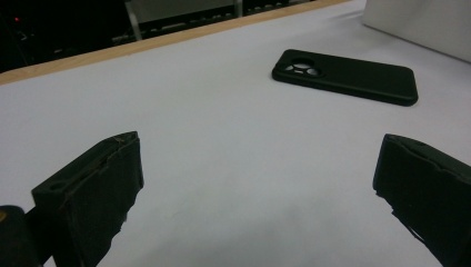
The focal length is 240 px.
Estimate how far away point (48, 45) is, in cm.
162.2
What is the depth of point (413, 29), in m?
0.359
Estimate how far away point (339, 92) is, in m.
0.282
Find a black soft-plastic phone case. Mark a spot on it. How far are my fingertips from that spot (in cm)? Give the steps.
Where the fingertips would meet: pixel (256, 149), depth ≈ 11.4 cm
Black soft-plastic phone case: pixel (380, 81), depth ≈ 27.9 cm
Ahead = object depth - fingertip depth = 27.9 - 11.4 = 16.5 cm
Right of the fingertips ≈ 15.9 cm
Down from the fingertips ≈ -6.8 cm
Distance = √(ahead² + right² + down²) = √(16.5² + 15.9² + (-6.8)²) = 23.9 cm
